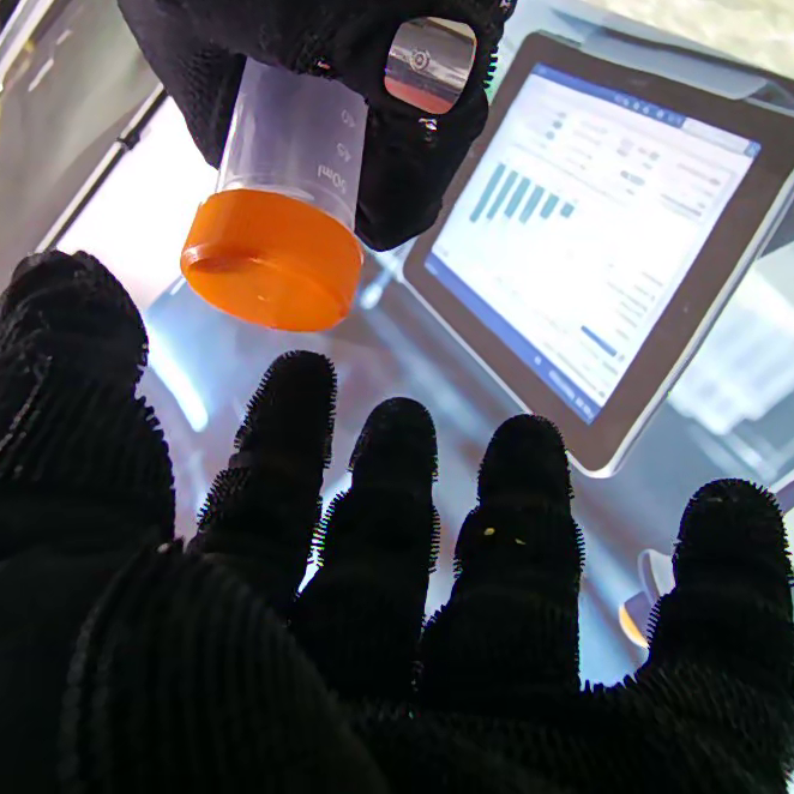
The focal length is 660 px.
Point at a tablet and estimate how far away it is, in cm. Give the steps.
Position in the image: (630, 174)
Endpoints: (498, 379), (680, 83)
Size in pixels = sqrt((680 - 498)^2 + (379 - 83)^2) = 347 px
True size: about 37.7 cm
Depth = focal length * true size / size in pixels = 660 * 37.7 / 347 = 71.7 cm
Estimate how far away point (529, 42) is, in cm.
87.7
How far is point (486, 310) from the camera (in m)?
0.773
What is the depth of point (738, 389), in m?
0.565
